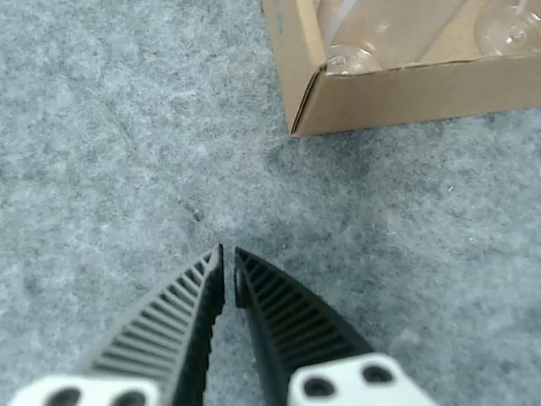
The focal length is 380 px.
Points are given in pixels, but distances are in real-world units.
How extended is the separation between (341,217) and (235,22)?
10.0cm

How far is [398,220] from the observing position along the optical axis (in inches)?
6.63

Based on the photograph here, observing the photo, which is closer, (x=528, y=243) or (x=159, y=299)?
(x=159, y=299)

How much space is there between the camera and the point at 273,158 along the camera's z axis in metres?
0.167

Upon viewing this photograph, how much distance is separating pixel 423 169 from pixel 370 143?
27 mm

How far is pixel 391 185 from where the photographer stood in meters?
0.170

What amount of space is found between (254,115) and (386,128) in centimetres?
5.9

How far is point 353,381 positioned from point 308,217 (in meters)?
0.095

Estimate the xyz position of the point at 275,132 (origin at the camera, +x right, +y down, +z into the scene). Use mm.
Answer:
(4, -30, 169)

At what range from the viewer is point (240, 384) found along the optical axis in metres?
0.155

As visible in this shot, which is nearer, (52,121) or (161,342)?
(161,342)

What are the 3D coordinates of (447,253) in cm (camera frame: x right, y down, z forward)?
(7.9, 2.3, 16.9)

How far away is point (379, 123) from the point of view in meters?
0.169

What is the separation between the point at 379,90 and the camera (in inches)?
5.31

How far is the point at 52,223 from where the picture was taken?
0.159 meters

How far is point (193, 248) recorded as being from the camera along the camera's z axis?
0.161m

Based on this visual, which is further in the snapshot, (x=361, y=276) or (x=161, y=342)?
(x=361, y=276)
